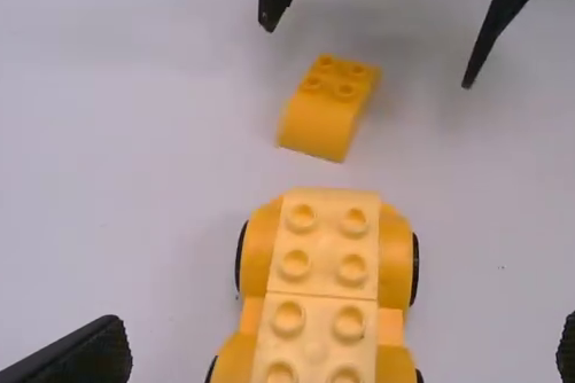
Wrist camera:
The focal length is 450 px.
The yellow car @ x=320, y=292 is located 3.3 centimeters from the end effector's fingertips.
